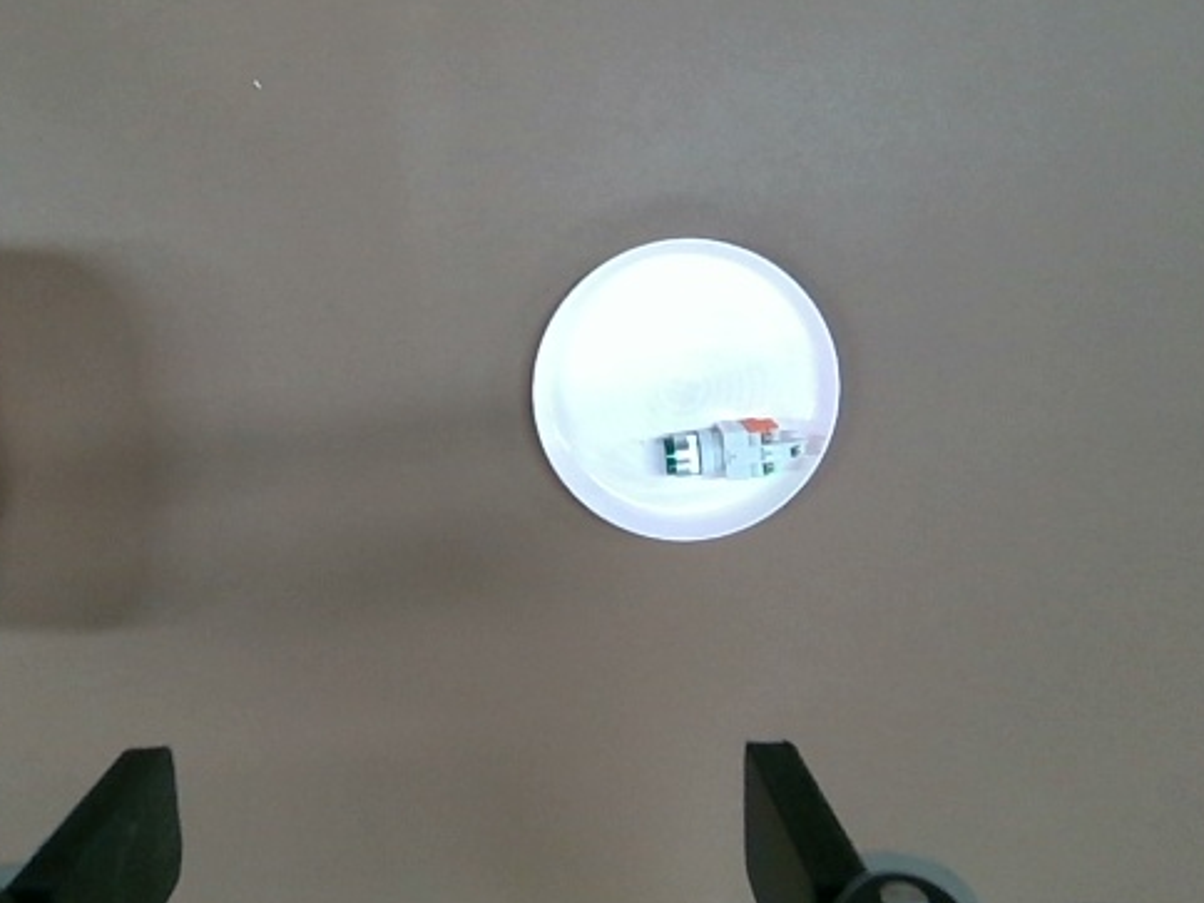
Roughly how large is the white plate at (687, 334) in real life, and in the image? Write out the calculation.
Physical size ≈ 18.6 cm
Opposite edges: (533, 389), (837, 389)
Size in pixels = 837 - 533 = 304 px
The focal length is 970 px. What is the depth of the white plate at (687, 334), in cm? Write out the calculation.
Distance = focal length · physical size / size in pixels = 970 · 18.6 / 304 = 59.3 cm
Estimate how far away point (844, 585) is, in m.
0.616
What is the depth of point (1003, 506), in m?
0.603
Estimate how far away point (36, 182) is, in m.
0.604
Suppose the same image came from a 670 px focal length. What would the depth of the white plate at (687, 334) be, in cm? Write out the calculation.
Distance = focal length · physical size / size in pixels = 670 · 18.6 / 304 = 41.0 cm
